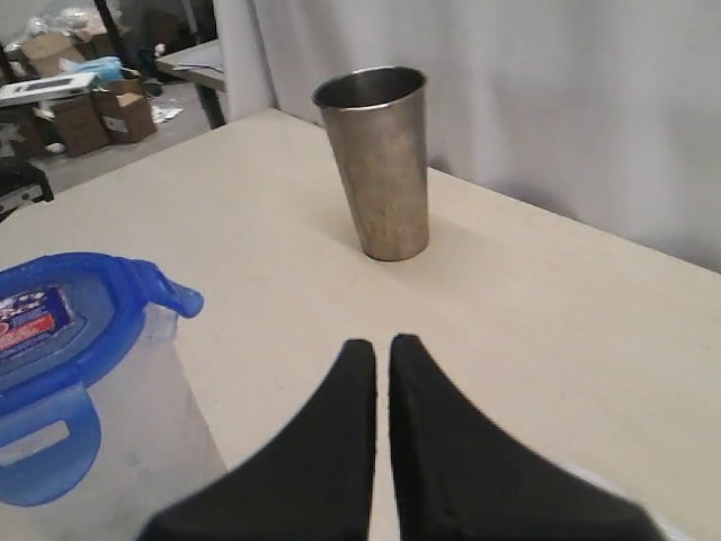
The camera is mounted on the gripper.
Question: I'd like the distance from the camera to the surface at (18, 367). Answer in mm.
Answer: The surface at (18, 367) lies at roughly 167 millimeters from the camera.

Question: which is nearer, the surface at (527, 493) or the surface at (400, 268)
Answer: Of the surface at (527, 493) and the surface at (400, 268), the camera is closer to the surface at (527, 493).

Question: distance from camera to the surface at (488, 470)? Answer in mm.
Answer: The depth at the surface at (488, 470) is 66 millimeters.

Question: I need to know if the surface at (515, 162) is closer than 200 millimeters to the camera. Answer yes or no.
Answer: no

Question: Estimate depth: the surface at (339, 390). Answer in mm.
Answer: The surface at (339, 390) lies at roughly 90 millimeters from the camera.

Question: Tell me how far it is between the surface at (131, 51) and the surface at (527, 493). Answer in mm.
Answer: Measured in 3D, the distance from the surface at (131, 51) to the surface at (527, 493) is 4949 millimeters.

